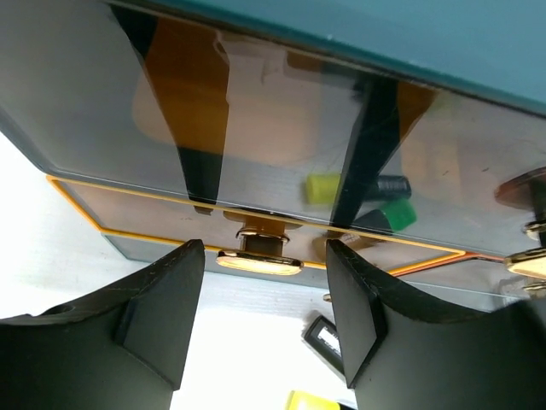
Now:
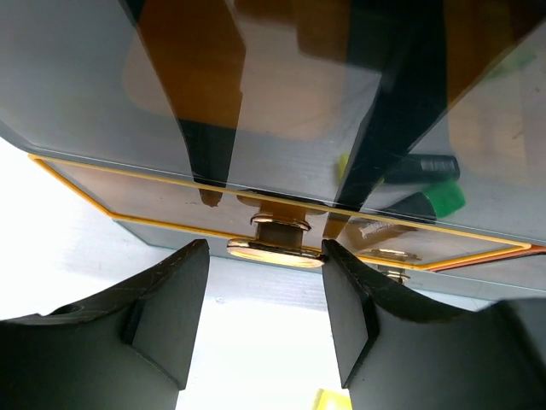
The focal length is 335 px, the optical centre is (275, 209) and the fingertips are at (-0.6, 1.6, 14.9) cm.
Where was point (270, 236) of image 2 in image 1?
[254, 247]
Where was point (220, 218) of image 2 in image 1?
[207, 232]
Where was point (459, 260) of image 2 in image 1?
[412, 266]
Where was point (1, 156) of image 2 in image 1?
out of view
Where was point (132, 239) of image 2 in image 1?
[111, 253]
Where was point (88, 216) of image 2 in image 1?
[65, 230]
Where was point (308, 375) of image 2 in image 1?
[281, 378]
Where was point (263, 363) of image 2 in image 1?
[238, 368]
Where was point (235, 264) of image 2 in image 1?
[212, 276]
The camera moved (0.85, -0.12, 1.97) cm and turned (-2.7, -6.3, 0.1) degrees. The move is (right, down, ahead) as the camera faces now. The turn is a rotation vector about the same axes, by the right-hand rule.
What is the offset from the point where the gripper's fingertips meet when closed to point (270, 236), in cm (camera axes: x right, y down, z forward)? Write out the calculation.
Same point in image 1: (254, 247)
Lens distortion: small
Without the rotation = (254, 247) rotated by (2.7, 6.3, -0.1) degrees = (291, 231)
Disparity in x = 291 - 270 = 21 px
Pixels from centre = 291 - 275 = 16 px
Depth = (focal length · move right - pixels from centre · move ahead) / disparity = (335 · 0.85 - 16 · 1.97) / 21 = (284.75 - 31.52) / 21 = 253.23 / 21 = 12.1 cm
Right of the camera = (x - centre x) · depth / focal length = (270 - 275) · 12.1 / 335 = -0.2 cm
Down from the camera = (y - centre y) · depth / focal length = (236 - 209) · 12.1 / 335 = 1.0 cm
Offset = (right, down, depth) - fingertips = (-0.2, 1.0, 12.1) - (-0.6, 1.6, 14.9) = (0.4, -0.6, -2.8) cm
If I closed now, would that point be between the fingertips? no
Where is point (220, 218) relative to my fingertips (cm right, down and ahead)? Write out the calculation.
Same point in image 1: (207, 232)
Lens distortion: small
Without the rotation = (207, 232) rotated by (2.7, 6.3, -0.1) degrees = (245, 216)
Disparity in x = 245 - 220 = 25 px
Pixels from centre = 245 - 275 = -30 px
Depth = (focal length · move right - pixels from centre · move ahead) / disparity = (335 · 0.85 - (-30) · 1.97) / 25 = (284.75 - (-59.1)) / 25 = 343.85 / 25 = 13.8 cm
Right of the camera = (x - centre x) · depth / focal length = (220 - 275) · 13.8 / 335 = -2.3 cm
Down from the camera = (y - centre y) · depth / focal length = (218 - 209) · 13.8 / 335 = 0.4 cm
Offset = (right, down, depth) - fingertips = (-2.3, 0.4, 13.8) - (-0.6, 1.6, 14.9) = (-1.7, -1.2, -1.1) cm
If I closed now, would that point be between the fingertips? maybe
